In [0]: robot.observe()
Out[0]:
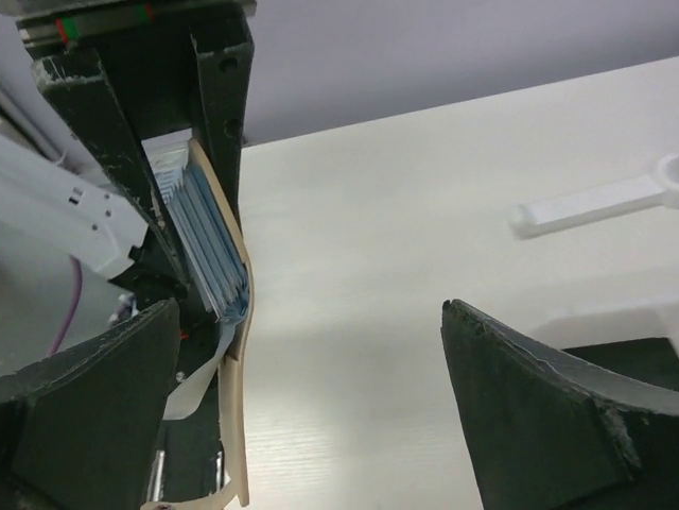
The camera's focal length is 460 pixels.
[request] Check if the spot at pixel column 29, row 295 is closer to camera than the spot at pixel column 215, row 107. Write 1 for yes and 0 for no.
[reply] 0
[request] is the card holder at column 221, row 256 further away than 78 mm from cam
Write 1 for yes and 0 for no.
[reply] 1
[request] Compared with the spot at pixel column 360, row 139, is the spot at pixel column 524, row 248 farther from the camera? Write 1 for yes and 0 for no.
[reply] 0
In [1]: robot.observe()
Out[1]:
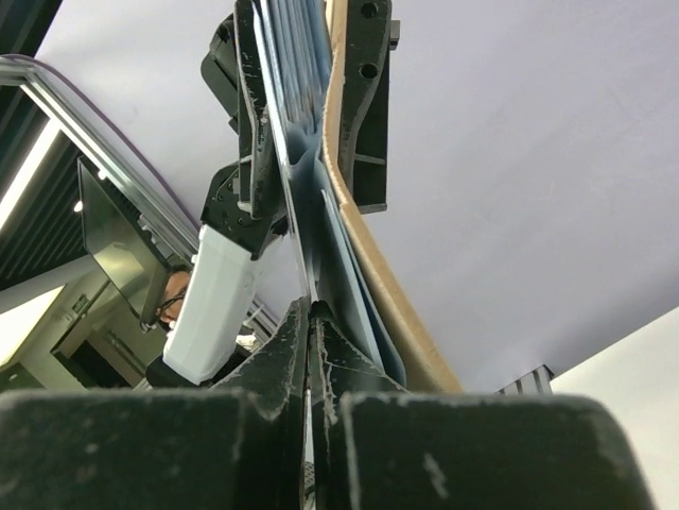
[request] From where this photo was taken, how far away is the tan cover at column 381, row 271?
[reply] ~118 mm.
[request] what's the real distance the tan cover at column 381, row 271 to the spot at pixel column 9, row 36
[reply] ~2678 mm.
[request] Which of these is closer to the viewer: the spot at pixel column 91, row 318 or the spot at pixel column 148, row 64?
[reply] The spot at pixel column 148, row 64.
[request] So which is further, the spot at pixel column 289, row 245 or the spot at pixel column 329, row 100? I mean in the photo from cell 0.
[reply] The spot at pixel column 329, row 100.
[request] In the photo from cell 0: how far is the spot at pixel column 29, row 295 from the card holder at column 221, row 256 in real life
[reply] ~551 mm.
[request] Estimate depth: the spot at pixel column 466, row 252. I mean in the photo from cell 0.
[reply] ~522 mm.
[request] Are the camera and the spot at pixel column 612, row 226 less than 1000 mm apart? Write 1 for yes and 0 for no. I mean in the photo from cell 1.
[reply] 1
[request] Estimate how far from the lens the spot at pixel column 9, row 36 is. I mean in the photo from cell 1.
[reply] ~2043 mm.
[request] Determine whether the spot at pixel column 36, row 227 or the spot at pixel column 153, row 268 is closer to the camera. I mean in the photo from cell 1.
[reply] The spot at pixel column 153, row 268.
